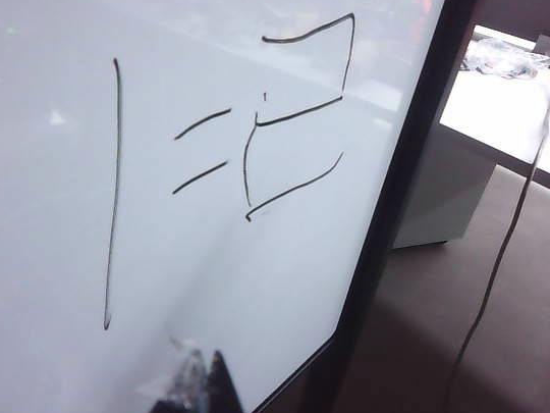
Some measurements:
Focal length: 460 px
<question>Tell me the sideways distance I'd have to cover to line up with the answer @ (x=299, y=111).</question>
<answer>Right: 3.5 centimetres.</answer>
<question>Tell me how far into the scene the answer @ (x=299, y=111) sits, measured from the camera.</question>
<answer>25.3 centimetres.</answer>
